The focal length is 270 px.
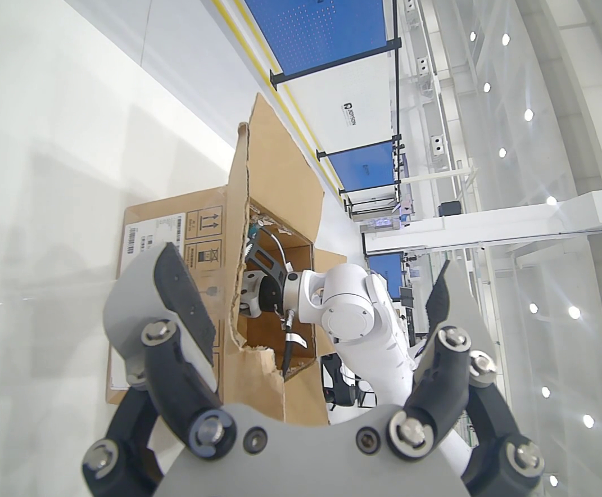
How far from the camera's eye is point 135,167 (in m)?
0.38

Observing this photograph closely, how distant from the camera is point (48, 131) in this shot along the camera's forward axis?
10.97 inches

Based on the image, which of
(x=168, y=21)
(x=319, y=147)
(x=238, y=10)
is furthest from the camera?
(x=319, y=147)

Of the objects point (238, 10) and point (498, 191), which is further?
point (498, 191)

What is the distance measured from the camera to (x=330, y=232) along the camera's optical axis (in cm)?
414.7

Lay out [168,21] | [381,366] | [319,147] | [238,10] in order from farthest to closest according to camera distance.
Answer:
1. [319,147]
2. [238,10]
3. [168,21]
4. [381,366]

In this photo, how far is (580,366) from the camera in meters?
4.33

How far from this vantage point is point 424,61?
559.8cm

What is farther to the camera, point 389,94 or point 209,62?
point 389,94

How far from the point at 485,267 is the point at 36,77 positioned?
7.52 metres

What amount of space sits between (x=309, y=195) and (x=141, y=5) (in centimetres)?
136.2

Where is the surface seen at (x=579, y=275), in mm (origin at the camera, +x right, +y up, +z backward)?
(5047, -486, -4381)

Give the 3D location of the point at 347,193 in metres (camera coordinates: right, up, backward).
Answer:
(0.881, 1.036, -5.008)

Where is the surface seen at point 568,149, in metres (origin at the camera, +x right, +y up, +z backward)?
(4.704, 1.748, -4.253)

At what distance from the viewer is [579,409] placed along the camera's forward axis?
4316 mm

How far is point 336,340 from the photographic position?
391 mm

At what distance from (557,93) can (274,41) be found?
5.47 metres

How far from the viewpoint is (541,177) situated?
4.72 m

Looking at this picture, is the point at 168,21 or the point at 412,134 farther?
the point at 412,134

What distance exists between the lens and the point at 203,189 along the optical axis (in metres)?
0.51

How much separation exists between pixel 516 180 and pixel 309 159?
4.80m

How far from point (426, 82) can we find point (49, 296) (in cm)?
728.9

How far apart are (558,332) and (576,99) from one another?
4368 millimetres
